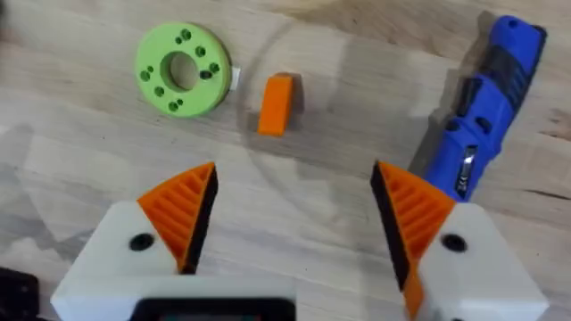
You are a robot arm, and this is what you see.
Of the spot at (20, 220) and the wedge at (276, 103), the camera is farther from the spot at (20, 220).
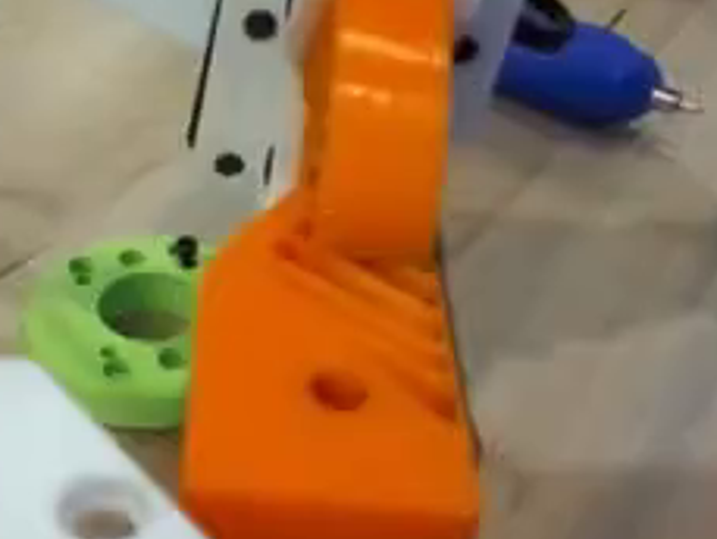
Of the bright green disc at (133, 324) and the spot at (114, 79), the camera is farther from the spot at (114, 79).
